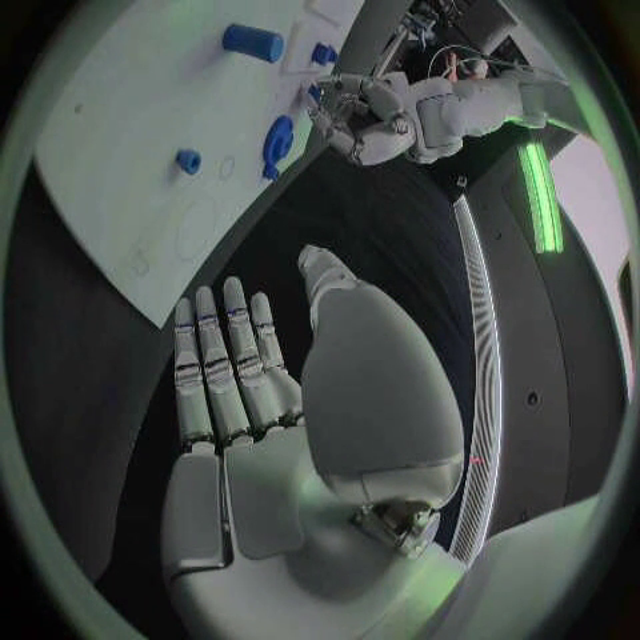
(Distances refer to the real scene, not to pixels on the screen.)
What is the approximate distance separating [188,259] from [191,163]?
113mm

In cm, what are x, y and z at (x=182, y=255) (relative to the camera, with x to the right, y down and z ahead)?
(-14.0, -5.4, 15.4)

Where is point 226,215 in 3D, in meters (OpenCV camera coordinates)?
(-0.116, -0.109, 0.202)

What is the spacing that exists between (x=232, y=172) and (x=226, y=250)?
0.133 metres

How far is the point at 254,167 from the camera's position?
0.199m

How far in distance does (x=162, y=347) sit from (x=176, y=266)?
0.354ft

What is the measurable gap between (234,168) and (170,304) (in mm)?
144

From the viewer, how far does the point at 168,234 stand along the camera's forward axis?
0.391 ft

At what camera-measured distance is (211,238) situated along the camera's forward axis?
0.645 ft

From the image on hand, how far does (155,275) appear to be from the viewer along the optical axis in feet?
0.406

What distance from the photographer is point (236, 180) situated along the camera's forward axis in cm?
18.1

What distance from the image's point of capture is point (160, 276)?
5.21 inches

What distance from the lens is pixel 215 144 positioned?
0.375ft

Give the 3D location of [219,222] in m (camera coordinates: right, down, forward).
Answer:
(-0.122, -0.100, 0.197)

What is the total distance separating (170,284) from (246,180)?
142 millimetres

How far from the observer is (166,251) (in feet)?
0.413

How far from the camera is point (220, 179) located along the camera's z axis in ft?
0.497
